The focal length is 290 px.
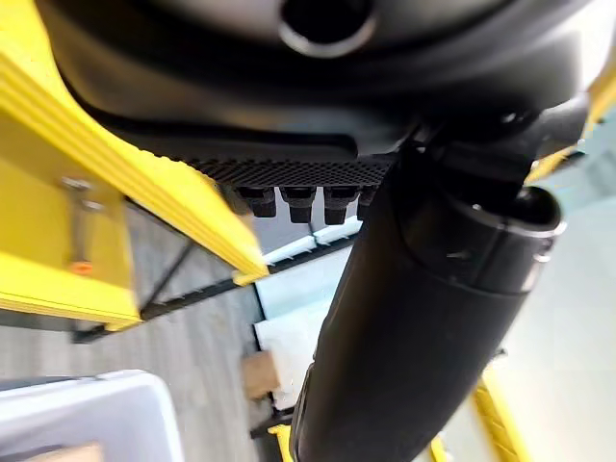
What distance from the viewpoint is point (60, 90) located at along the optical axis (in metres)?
0.24

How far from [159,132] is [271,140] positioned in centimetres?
2.4

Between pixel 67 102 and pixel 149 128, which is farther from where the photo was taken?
pixel 67 102

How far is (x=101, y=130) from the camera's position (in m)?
0.28

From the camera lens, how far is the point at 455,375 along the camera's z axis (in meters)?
0.08

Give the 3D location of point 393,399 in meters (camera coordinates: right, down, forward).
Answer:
(0.022, 0.046, 0.087)

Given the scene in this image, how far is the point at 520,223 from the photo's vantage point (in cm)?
6.3

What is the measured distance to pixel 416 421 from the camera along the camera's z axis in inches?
3.48

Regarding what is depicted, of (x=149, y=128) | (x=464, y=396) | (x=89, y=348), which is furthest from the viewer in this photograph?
(x=89, y=348)

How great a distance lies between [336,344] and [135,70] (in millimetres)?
83

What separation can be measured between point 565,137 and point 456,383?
0.07 meters

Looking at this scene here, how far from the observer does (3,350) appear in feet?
2.07

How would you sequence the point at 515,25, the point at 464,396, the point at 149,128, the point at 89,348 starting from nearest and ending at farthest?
the point at 515,25
the point at 149,128
the point at 464,396
the point at 89,348

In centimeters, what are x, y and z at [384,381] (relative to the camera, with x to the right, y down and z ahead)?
(1.9, 4.0, 8.5)

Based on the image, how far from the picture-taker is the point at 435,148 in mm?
64

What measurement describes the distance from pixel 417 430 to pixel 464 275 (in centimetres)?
5.5

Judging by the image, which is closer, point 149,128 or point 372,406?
point 149,128

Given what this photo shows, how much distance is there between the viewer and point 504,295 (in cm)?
7.0

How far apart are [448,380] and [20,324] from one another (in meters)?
0.97

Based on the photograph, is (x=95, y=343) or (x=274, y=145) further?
(x=95, y=343)

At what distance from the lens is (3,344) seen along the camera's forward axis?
635mm

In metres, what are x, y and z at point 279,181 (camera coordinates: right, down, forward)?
(-0.013, -0.020, 0.092)
